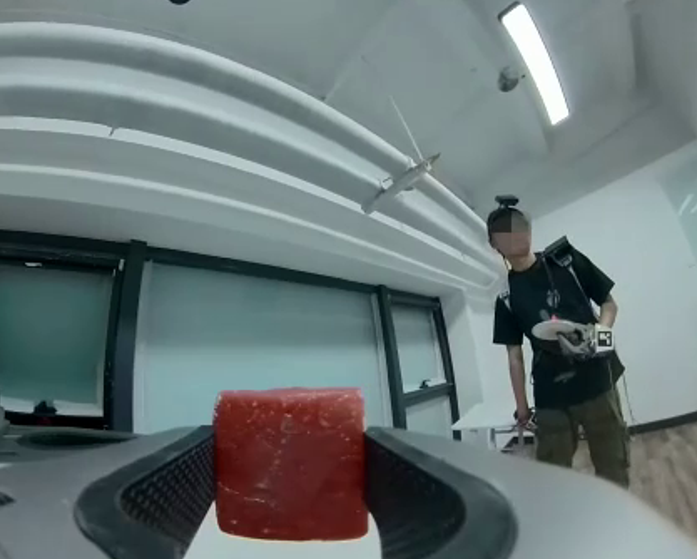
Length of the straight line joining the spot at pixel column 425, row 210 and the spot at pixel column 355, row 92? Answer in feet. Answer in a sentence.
The distance is about 4.1 feet.
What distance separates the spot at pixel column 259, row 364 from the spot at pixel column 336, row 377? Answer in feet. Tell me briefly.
Around 1.7 feet, point to point.
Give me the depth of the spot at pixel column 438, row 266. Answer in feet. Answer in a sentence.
It's about 7.5 feet away.
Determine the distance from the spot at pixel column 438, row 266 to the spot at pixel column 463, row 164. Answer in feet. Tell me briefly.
Around 5.1 feet.
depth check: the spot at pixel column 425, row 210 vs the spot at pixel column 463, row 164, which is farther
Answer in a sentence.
The spot at pixel column 463, row 164 is more distant.
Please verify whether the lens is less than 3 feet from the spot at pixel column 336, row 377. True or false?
False.
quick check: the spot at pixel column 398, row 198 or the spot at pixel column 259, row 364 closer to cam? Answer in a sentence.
The closer one is the spot at pixel column 259, row 364.
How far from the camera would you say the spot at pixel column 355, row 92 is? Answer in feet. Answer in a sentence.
The spot at pixel column 355, row 92 sits about 6.4 feet away.
